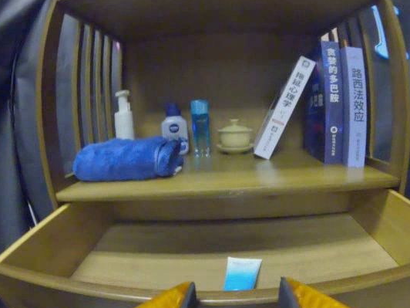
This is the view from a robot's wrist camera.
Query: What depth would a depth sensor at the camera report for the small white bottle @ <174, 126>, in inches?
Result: 23.0 inches
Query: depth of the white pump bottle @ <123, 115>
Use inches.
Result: 22.0 inches
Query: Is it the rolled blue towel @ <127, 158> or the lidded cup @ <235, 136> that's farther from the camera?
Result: the lidded cup
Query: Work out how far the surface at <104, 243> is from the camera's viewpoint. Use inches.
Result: 15.5 inches
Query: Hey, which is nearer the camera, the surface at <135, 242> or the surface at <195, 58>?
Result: the surface at <135, 242>
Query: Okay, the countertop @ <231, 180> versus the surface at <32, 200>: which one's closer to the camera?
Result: the countertop @ <231, 180>
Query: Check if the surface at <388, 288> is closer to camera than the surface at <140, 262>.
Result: yes
